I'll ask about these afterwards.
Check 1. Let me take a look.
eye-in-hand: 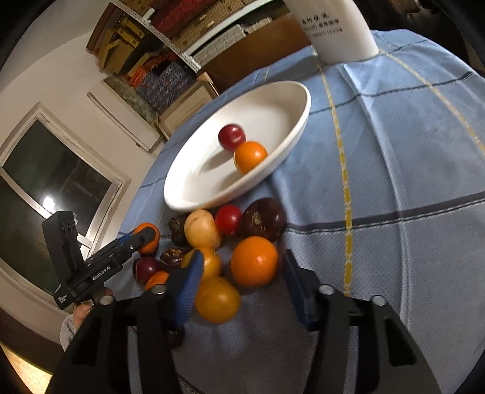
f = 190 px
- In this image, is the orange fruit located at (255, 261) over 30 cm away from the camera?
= No.
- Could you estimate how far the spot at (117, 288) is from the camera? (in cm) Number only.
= 31.1
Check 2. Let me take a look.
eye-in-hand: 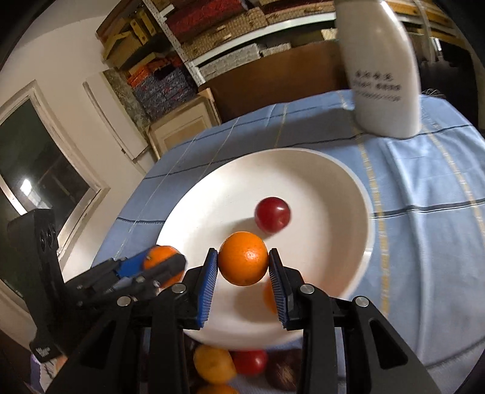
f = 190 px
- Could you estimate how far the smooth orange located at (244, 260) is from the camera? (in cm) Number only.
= 10.8
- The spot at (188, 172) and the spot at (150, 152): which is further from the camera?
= spot at (150, 152)
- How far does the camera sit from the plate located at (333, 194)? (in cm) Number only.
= 19.3
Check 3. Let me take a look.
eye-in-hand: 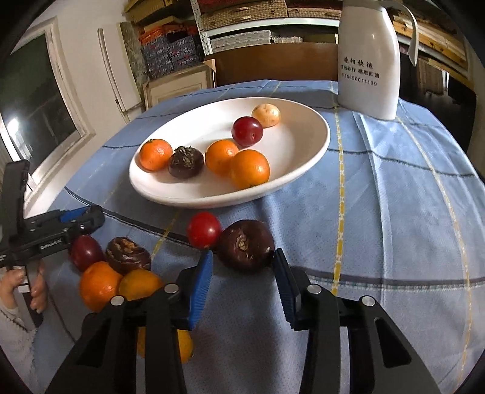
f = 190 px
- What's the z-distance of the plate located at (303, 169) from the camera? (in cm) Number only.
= 14.2
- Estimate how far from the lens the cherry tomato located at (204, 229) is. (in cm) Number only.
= 13.7
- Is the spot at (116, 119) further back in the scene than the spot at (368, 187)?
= Yes.
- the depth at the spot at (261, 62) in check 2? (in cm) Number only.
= 81.2
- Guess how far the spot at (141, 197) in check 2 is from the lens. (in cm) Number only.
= 47.7
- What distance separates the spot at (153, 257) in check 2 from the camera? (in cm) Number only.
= 16.1
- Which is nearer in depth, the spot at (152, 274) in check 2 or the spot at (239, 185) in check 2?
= spot at (152, 274) in check 2
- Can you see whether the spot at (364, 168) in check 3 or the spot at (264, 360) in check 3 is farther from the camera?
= spot at (364, 168) in check 3
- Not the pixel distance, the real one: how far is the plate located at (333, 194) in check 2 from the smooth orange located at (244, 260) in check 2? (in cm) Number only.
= 14.0
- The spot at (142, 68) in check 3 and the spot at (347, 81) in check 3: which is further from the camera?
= spot at (142, 68) in check 3
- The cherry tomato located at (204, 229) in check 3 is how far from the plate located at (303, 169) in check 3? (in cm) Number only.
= 9.0
